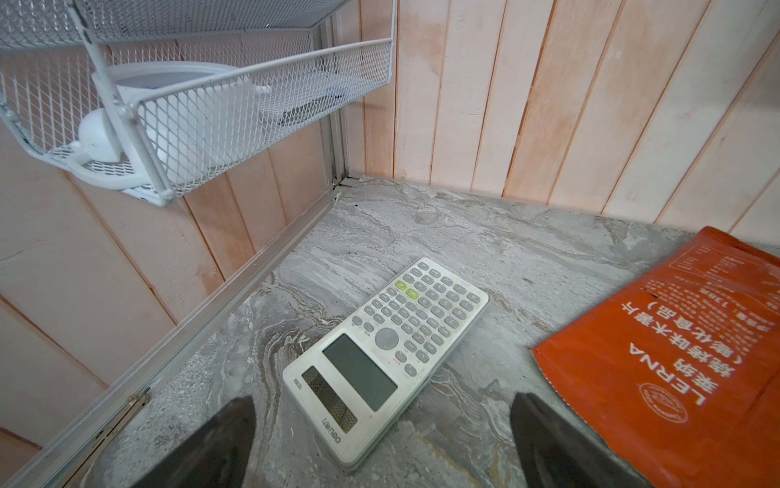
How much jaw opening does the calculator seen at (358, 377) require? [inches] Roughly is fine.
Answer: Just about 3in.
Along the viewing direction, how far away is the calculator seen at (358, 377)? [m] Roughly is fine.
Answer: It's roughly 0.19m from the lens.
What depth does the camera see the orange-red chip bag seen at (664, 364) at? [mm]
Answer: About 199mm.
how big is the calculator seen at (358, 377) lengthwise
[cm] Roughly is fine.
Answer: I'd guess 16cm.
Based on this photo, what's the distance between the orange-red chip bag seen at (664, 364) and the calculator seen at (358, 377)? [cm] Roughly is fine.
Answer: It comes to 22cm.
